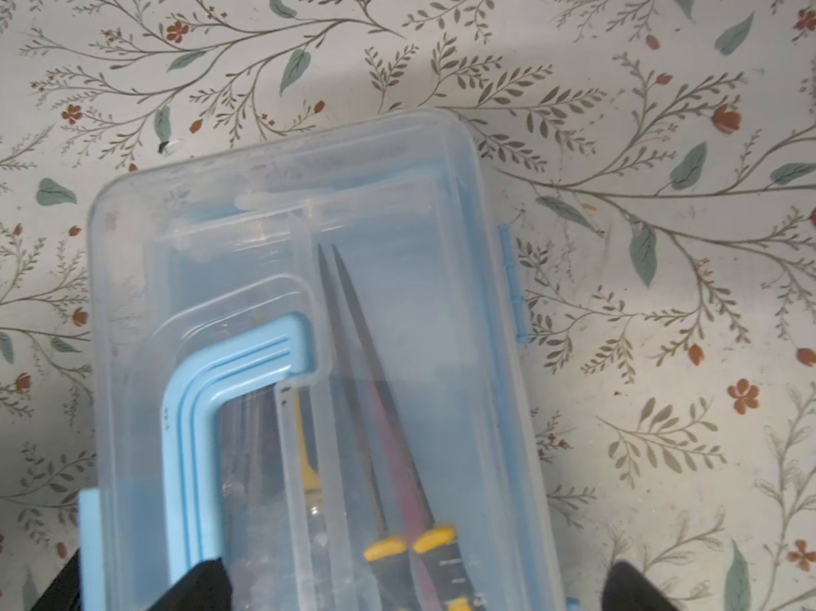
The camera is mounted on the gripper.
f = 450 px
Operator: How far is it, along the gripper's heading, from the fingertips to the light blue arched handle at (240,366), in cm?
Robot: 6.4cm
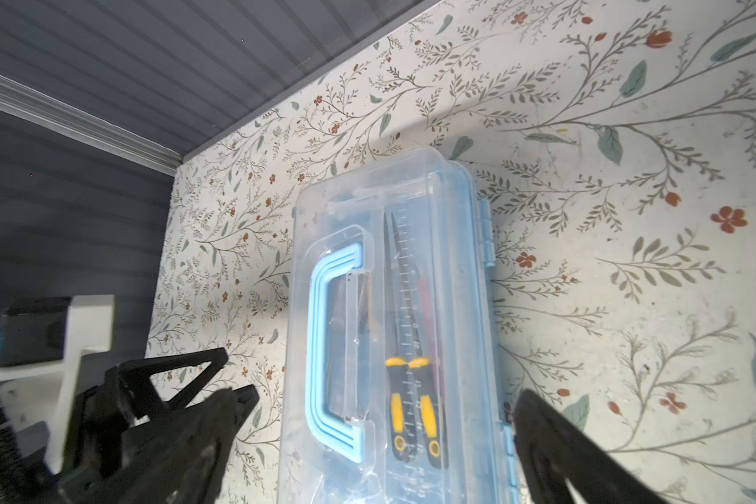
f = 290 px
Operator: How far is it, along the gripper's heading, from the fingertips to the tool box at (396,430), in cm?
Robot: 5.7cm
